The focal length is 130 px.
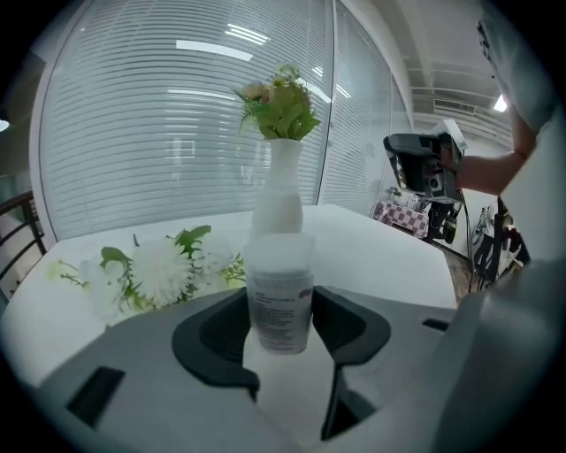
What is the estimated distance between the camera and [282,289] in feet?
0.220

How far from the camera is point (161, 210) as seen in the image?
31.2 centimetres

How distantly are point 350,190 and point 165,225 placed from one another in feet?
3.502

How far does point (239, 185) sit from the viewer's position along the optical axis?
1.453 feet

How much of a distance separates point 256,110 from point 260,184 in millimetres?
338

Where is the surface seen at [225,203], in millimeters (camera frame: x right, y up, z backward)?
(-203, 74, -435)

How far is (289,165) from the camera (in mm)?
207

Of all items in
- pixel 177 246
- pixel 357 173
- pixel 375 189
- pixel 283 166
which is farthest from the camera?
pixel 375 189

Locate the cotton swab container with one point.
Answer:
(281, 291)

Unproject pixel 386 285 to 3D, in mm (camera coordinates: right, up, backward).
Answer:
(208, -122, -220)

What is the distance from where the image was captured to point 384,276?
0.243m

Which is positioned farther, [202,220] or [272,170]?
[202,220]

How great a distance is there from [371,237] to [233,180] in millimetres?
516

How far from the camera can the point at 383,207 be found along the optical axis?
149.2cm

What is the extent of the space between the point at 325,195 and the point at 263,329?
2.457 feet

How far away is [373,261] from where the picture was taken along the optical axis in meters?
0.292

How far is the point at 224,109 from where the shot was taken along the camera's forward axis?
311mm

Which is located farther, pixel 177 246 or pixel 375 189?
pixel 375 189
